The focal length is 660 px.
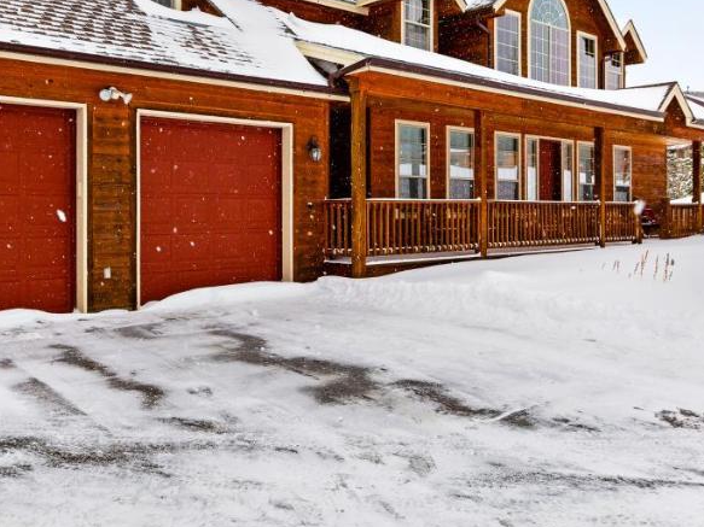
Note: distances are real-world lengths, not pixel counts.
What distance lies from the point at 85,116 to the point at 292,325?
149 inches

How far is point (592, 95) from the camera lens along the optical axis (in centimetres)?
1539

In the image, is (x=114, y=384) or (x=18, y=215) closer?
(x=114, y=384)

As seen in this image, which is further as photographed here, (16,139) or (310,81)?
(310,81)

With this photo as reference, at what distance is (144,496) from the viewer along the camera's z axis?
323 centimetres

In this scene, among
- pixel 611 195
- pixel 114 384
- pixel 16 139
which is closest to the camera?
pixel 114 384

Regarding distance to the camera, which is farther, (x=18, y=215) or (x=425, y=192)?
(x=425, y=192)

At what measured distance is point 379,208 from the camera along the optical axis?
11.8 m

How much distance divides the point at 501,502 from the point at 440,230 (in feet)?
31.1

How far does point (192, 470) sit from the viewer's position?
3.59 m

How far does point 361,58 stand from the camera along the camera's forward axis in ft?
33.7

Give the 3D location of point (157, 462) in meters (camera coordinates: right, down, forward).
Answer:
(-1.10, 1.10, 3.67)

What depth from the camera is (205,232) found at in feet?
31.9

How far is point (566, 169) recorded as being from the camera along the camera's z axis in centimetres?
1840

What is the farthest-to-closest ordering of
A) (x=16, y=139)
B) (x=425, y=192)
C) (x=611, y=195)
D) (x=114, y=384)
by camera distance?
(x=611, y=195) > (x=425, y=192) > (x=16, y=139) > (x=114, y=384)

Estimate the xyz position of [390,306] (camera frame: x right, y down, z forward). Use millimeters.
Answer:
(456, 548, 9181)

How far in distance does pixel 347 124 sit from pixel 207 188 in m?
4.27

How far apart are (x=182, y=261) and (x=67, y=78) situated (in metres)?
3.10

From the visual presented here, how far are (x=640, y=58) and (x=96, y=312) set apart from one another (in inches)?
828

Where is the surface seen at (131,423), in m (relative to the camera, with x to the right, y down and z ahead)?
(-1.47, 1.05, 4.30)

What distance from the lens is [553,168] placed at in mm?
18194

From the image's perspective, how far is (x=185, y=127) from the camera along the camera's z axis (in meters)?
9.29

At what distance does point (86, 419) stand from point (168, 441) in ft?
2.42
